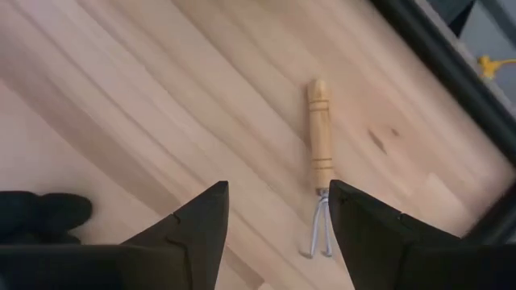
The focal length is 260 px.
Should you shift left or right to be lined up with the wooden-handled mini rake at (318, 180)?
right
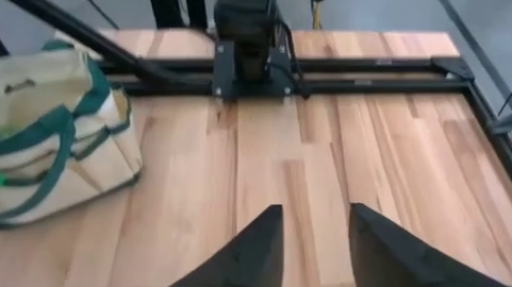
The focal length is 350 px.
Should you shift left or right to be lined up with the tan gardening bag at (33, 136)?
left
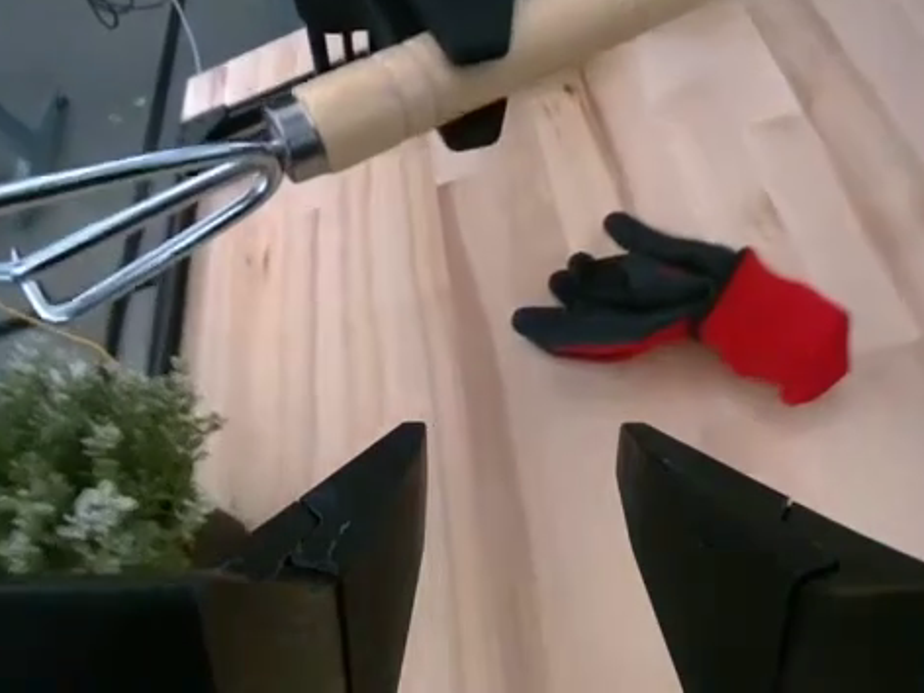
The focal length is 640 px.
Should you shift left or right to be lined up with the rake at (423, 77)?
left
